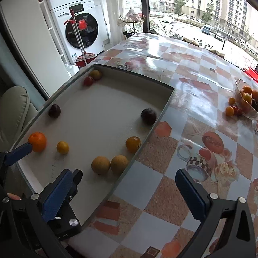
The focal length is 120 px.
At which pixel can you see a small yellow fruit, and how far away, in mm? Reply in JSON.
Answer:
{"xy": [63, 147], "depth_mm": 177}

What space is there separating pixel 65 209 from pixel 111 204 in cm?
8.3

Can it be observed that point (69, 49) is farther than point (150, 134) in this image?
Yes

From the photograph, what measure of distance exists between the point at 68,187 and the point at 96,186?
0.256 feet

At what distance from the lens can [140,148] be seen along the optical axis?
157mm

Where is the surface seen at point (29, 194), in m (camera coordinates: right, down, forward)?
(-0.191, 0.122, 0.149)

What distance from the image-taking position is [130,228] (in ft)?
0.430

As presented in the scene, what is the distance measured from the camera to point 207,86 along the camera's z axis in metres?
0.266

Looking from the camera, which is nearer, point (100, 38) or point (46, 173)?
point (46, 173)

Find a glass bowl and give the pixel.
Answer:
(245, 103)

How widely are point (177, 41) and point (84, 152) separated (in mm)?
582

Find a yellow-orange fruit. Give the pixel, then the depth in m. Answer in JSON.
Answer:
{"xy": [132, 144], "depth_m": 0.177}

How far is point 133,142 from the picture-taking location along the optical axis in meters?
0.176

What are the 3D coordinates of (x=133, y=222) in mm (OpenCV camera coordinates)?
(8, 131, 136)

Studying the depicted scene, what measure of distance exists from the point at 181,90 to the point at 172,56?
18.2 cm

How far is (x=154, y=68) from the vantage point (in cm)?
30.3

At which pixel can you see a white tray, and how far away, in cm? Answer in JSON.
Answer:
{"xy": [96, 111], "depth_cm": 23.4}

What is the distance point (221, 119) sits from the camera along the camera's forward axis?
0.702ft

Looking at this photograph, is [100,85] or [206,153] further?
[100,85]

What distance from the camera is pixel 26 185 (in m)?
0.158

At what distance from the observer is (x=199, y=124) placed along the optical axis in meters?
0.211
